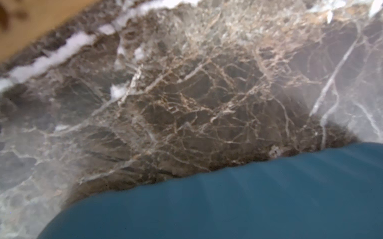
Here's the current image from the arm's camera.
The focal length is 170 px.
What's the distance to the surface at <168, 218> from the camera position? around 68 millimeters
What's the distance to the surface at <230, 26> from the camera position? around 75 millimeters
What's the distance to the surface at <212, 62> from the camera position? around 79 millimeters
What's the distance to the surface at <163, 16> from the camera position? around 69 millimeters
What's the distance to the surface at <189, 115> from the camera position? around 86 millimeters
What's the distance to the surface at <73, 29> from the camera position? around 64 millimeters
